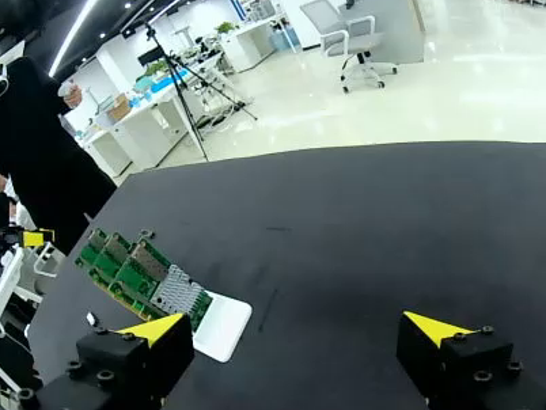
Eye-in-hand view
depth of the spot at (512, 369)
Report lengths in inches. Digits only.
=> 2.0
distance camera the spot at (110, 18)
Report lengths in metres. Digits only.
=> 3.659
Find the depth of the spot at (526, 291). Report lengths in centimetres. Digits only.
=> 18.3
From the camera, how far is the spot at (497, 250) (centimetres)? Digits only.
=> 22.7
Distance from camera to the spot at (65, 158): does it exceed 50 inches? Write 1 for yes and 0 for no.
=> 0
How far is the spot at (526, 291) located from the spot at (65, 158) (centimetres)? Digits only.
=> 129.6
